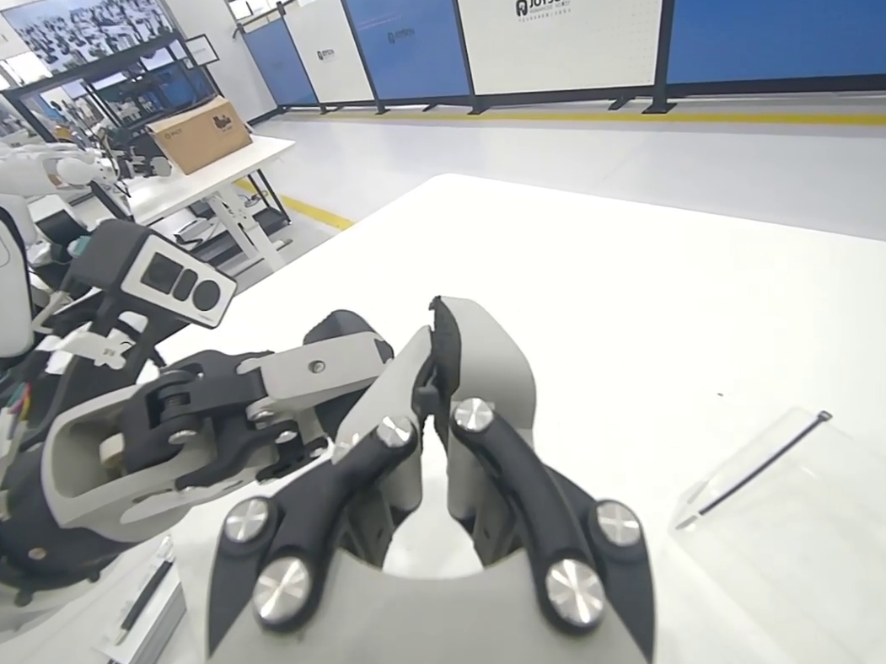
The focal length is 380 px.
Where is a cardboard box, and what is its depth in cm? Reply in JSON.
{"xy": [198, 136], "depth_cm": 140.5}
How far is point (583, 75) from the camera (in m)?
2.17
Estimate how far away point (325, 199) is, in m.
2.47
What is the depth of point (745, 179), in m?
1.42
